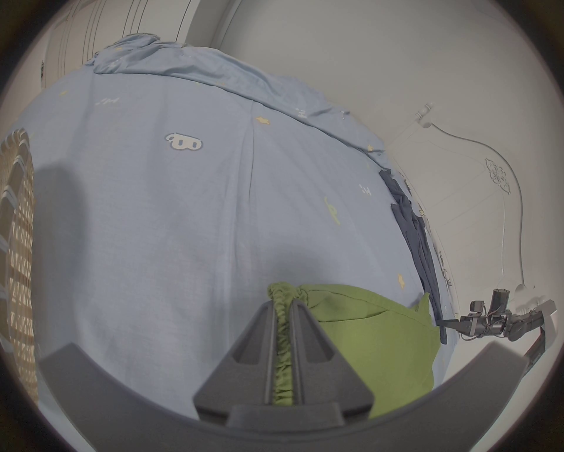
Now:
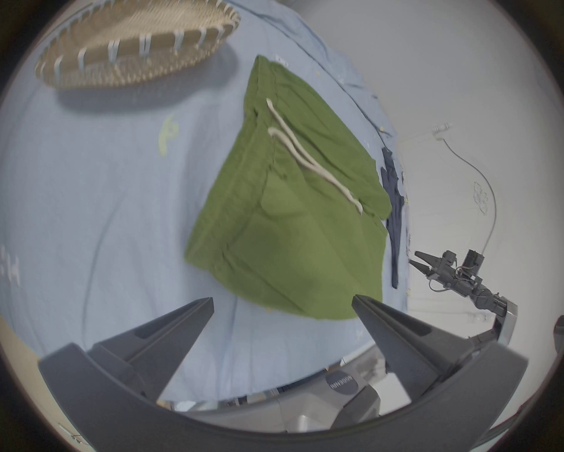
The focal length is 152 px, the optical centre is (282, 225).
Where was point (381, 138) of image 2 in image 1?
[374, 160]
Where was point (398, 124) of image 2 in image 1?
[376, 126]
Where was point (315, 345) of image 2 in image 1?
out of view
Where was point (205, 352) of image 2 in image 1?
out of view
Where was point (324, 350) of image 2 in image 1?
out of view
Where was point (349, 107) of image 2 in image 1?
[325, 148]
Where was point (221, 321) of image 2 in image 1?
out of view
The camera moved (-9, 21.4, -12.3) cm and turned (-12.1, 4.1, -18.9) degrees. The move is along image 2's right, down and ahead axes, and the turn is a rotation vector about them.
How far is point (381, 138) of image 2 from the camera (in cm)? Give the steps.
In image 1: (374, 160)
Lens distortion: too large to triangulate
Depth ≈ 69.8 cm
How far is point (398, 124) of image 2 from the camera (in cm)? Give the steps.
In image 1: (376, 126)
Lens distortion: too large to triangulate
Depth ≈ 114.6 cm
